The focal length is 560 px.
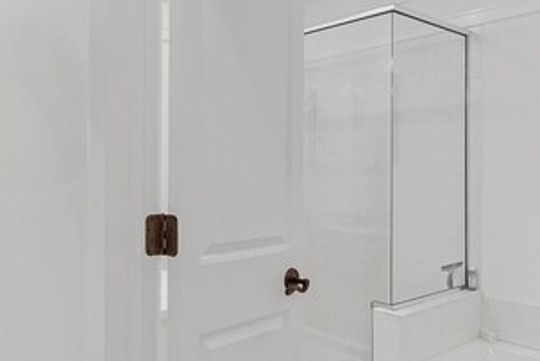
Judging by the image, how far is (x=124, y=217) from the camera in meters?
1.24

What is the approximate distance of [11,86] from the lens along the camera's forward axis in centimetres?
176

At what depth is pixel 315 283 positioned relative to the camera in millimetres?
4014

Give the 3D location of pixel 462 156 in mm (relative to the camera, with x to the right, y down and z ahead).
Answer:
(1089, -158, 3540)

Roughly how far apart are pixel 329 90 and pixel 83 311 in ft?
9.03

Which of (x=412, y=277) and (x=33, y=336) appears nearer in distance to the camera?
(x=33, y=336)

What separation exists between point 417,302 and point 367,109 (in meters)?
1.17

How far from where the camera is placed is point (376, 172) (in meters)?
3.56

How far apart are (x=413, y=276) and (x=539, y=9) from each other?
5.16 ft

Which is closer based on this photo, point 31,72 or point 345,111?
point 31,72

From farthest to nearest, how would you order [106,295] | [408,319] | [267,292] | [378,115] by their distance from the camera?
[378,115] → [408,319] → [267,292] → [106,295]

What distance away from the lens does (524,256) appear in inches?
133

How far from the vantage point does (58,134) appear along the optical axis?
146 cm

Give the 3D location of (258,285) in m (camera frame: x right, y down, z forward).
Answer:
(-0.04, 0.27, 1.55)

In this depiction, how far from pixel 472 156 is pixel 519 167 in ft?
0.83

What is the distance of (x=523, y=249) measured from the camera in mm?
3375

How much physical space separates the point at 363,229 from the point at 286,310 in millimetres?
2080

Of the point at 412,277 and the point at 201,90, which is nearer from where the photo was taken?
the point at 201,90

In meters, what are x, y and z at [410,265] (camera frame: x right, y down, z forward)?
(0.76, 0.46, 3.42)

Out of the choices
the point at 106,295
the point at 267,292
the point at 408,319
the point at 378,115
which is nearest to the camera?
the point at 106,295

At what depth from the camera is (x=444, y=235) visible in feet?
11.7

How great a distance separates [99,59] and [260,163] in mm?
535

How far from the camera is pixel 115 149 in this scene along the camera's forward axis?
1212mm
